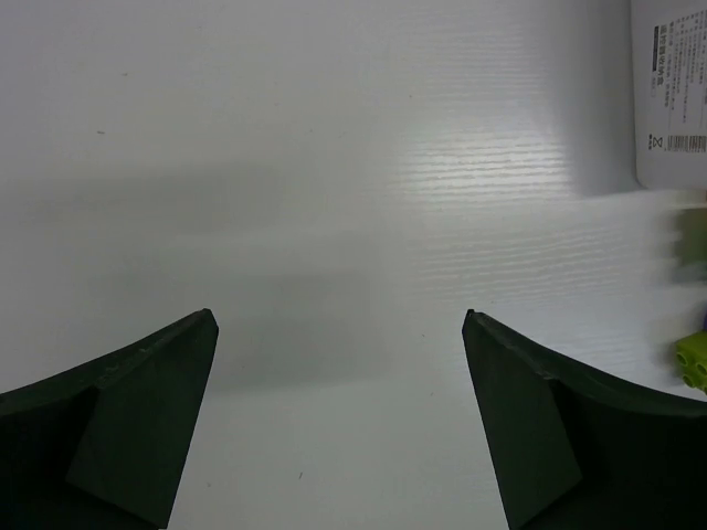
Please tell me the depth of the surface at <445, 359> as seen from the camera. 27.1 cm
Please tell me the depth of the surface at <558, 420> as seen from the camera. 8.1 cm
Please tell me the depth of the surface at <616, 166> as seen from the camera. 25.3 cm
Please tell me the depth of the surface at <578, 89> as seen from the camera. 24.5 cm
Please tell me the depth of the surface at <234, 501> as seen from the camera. 28.5 cm
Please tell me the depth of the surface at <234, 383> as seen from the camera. 27.0 cm
